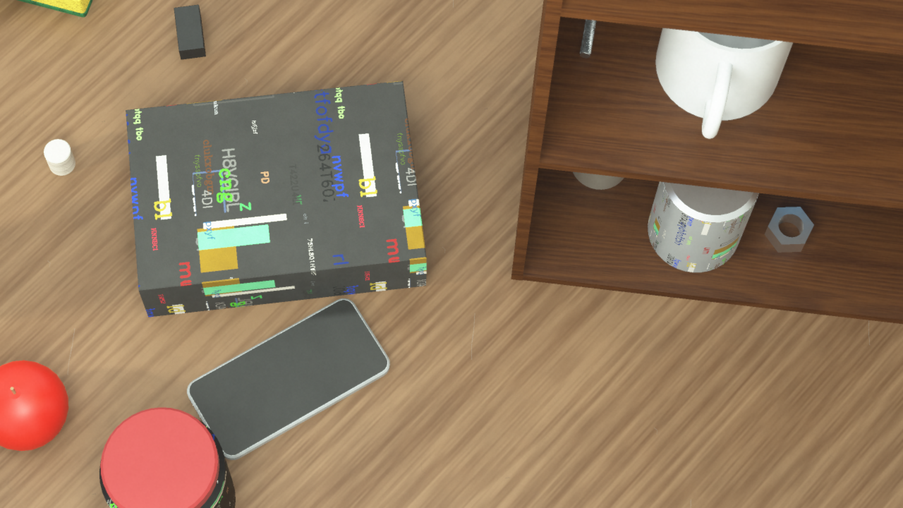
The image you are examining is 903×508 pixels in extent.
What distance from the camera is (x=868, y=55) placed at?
1364 mm

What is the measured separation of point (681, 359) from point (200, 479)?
400mm

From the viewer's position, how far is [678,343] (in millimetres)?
1516

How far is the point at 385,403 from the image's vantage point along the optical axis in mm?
1493

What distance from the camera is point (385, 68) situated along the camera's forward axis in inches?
63.13

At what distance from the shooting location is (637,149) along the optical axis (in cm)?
133.3

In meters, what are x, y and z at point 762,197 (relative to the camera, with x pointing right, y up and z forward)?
(0.252, 0.046, 1.556)

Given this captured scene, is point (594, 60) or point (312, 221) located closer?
point (594, 60)

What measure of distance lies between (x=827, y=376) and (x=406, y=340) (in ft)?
1.088

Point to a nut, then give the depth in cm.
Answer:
(792, 218), 153.9 cm

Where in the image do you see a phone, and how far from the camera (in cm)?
(288, 378), 149.1 cm

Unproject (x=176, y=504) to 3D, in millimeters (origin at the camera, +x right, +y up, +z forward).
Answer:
(-193, -175, 1345)

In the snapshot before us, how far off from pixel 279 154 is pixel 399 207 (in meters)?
0.105

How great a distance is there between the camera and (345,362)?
149.7 centimetres

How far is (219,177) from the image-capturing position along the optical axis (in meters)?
1.497

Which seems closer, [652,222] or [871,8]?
[871,8]

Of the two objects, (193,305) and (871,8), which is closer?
(871,8)

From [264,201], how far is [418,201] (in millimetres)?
119

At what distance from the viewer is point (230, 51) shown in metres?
1.607
